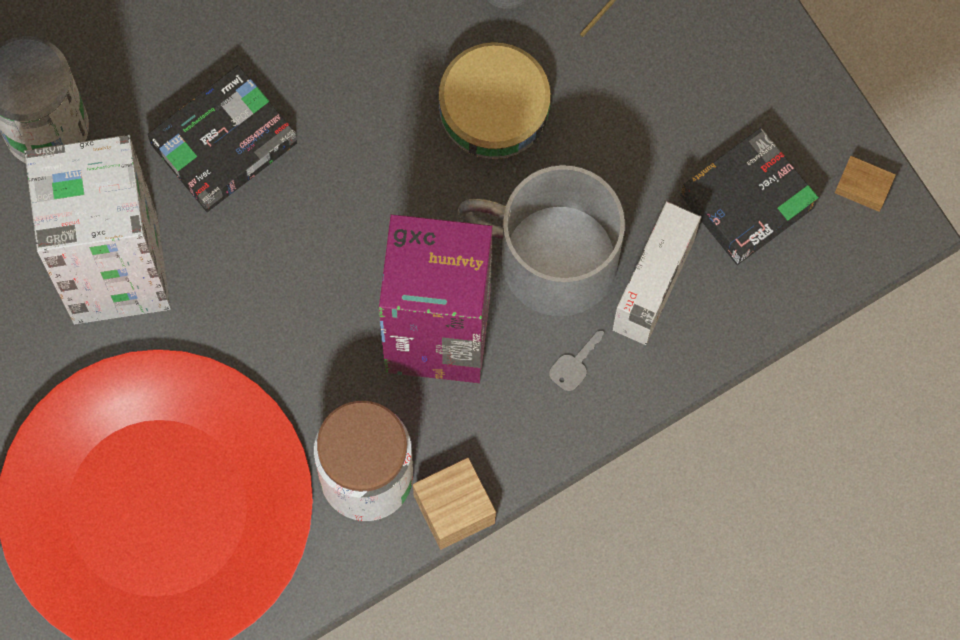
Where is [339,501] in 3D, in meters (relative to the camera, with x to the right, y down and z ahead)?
(-0.102, 0.132, 2.195)

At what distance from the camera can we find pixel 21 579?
221.5cm

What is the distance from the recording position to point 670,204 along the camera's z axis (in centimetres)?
223.8

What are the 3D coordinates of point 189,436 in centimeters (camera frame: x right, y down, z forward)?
(-21.8, 8.7, 226.0)

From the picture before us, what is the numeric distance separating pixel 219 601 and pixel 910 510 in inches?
41.32

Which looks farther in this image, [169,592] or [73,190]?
[169,592]

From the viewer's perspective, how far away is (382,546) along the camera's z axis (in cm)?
224.4

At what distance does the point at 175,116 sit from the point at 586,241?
1.074 feet

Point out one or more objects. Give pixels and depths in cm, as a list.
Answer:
- box (656,273): 222.5 cm
- jar (364,460): 214.1 cm

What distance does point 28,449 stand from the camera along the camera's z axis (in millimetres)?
2242

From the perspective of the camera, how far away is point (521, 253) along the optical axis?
2.297 meters

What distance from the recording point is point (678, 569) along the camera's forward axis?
304.6 cm

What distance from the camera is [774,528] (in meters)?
3.057

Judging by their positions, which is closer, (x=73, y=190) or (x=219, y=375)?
(x=73, y=190)

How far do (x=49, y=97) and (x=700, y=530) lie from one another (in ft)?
3.534

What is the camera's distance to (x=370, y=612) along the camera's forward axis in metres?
3.033

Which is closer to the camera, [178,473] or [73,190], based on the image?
[73,190]

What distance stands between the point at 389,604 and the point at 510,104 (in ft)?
2.871
